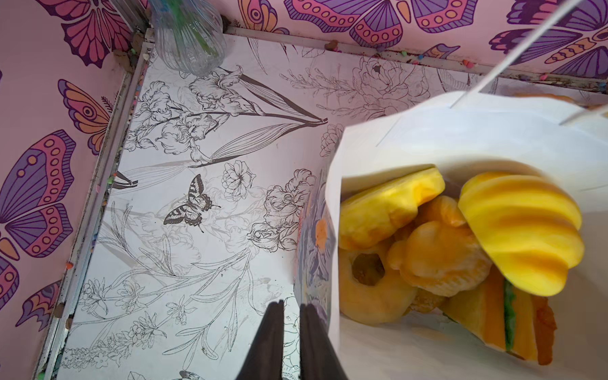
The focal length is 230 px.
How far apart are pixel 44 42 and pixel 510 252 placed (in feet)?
1.90

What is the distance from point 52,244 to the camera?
35.4 cm

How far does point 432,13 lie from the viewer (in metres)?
0.37

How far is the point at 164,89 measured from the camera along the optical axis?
39.5cm

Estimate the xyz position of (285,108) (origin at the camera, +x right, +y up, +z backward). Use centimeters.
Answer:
(-3.3, 13.4, -40.1)

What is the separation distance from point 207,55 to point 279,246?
30.9 centimetres

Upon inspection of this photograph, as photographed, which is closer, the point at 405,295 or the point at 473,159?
the point at 473,159

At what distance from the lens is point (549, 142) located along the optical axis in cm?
17.3

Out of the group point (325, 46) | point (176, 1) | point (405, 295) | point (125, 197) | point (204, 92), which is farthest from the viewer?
point (325, 46)

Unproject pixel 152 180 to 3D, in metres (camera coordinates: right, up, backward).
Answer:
(-0.251, 0.015, -0.368)

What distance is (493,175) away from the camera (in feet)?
0.62

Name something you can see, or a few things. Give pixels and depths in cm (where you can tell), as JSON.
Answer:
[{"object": "sandwich", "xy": [507, 322], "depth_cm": 18.3}, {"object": "ridged yellow loaf", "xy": [520, 233], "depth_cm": 16.6}, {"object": "ring", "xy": [368, 279]}]

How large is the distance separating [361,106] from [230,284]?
353 millimetres

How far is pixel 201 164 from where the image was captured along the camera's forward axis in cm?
37.7

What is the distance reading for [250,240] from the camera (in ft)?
1.19

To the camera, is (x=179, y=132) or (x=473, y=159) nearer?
(x=473, y=159)

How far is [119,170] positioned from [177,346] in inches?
10.82

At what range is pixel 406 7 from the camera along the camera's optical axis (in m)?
0.36
